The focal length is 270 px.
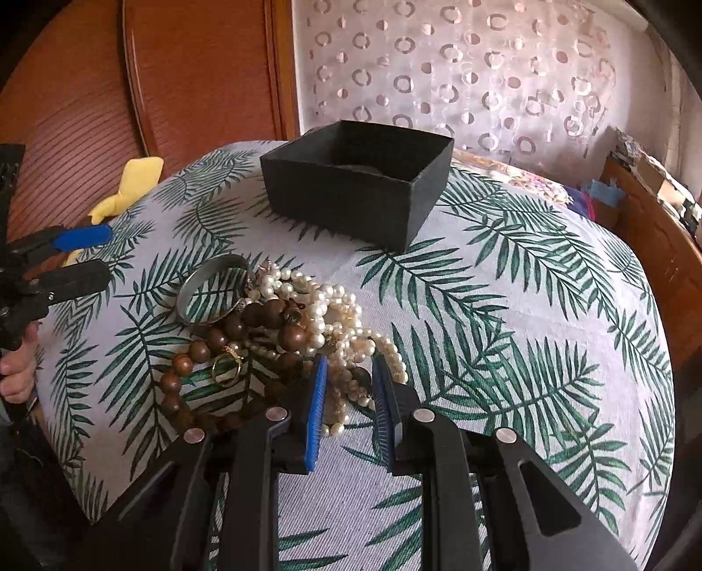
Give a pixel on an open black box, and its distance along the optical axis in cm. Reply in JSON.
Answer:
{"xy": [360, 185], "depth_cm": 16.2}

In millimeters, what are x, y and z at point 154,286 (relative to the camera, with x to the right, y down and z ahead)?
(-160, -8, 179)

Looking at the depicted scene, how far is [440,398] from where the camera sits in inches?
4.78

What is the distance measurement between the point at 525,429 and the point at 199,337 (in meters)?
0.191

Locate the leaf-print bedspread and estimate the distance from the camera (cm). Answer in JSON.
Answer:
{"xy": [504, 333], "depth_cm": 14.2}

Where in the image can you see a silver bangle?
[205, 286]

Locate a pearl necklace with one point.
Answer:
(333, 307)

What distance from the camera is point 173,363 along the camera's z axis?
0.409ft

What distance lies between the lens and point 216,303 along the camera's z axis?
166 millimetres

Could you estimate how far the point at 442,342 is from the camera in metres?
0.142

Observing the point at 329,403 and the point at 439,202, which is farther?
the point at 439,202

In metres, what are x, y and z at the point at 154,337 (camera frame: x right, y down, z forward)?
(-0.133, 0.028, 0.148)

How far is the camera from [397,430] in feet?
0.243

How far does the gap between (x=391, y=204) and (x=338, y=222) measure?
4.9 cm

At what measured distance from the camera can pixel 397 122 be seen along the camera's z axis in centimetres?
172.0

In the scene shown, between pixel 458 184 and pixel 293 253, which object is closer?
pixel 293 253

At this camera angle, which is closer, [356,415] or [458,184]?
[356,415]

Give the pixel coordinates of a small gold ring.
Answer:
[226,371]

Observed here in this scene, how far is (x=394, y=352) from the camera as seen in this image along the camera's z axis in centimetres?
13.5

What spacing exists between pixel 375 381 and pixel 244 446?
0.188ft

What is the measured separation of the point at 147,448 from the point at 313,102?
2.423 meters

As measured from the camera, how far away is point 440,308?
6.18 inches
